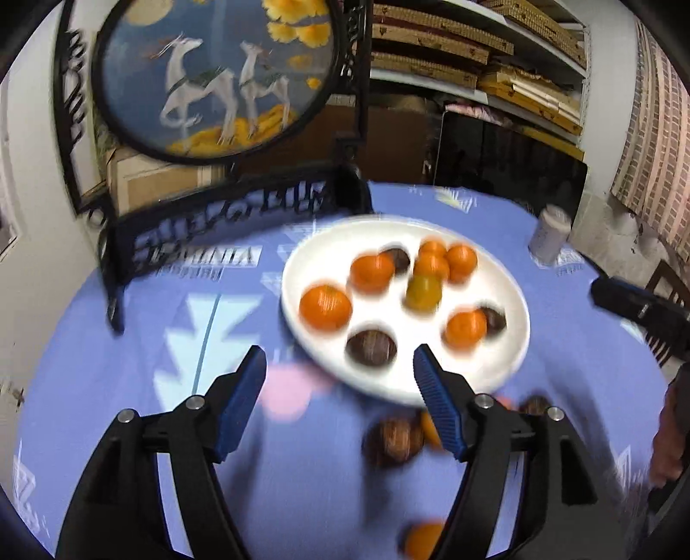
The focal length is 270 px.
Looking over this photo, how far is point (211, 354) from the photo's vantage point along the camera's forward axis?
208 mm

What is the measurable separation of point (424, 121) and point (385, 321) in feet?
3.26

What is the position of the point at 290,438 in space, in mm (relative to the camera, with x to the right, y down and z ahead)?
(-36, 112, 163)

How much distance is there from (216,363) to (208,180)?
966 mm

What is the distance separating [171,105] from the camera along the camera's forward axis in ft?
0.62

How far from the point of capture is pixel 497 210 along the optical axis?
1.652ft

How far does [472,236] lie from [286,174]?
0.31 meters

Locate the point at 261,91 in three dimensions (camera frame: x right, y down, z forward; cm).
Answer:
(-9.2, -21.9, 23.7)

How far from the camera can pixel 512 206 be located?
54.6cm

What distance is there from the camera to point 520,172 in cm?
93.7

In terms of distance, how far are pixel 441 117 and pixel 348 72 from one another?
821mm

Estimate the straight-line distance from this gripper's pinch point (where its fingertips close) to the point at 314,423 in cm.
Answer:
8.4

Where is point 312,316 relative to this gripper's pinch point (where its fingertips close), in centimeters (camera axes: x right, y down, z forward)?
(-2.4, -0.6, 8.2)

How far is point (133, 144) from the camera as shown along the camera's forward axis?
18.5cm

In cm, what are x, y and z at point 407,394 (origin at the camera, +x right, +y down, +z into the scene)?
(4.3, 7.5, 15.9)

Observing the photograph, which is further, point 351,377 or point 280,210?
point 280,210

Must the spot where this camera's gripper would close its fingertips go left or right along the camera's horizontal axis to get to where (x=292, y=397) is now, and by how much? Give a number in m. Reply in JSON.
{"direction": "left", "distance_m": 0.038}

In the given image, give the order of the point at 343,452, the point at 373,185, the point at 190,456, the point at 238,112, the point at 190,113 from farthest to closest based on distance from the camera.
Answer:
the point at 373,185
the point at 238,112
the point at 190,113
the point at 343,452
the point at 190,456

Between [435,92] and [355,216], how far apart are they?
3.239 ft

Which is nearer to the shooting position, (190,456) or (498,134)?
(190,456)

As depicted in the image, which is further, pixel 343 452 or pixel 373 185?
pixel 373 185

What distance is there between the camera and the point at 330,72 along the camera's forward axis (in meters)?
0.26

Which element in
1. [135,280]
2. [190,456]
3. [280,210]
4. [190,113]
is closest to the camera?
[190,456]

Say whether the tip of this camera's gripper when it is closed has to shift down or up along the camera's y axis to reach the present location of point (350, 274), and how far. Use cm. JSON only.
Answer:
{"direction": "up", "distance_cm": 4.2}

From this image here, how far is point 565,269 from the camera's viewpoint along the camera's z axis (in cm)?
35.3

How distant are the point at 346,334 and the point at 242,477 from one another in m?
0.15

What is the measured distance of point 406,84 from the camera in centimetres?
87.6
